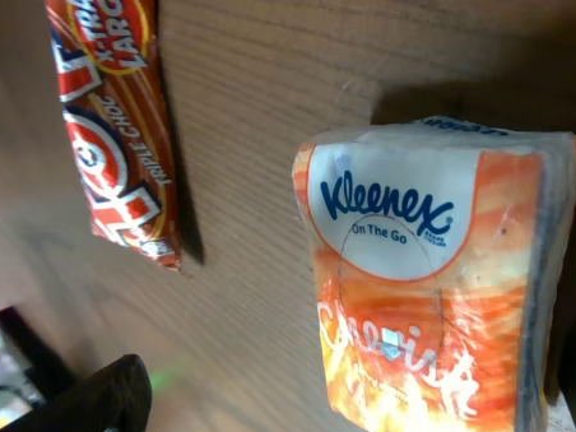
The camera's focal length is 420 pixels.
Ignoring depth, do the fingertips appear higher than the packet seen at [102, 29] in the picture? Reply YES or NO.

NO.

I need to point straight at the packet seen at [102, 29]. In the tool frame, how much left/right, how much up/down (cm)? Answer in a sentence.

To center the packet seen at [102, 29] on the tool axis, the gripper moves 7.7 cm left and 7.4 cm up.

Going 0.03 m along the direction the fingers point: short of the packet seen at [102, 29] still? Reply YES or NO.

YES.

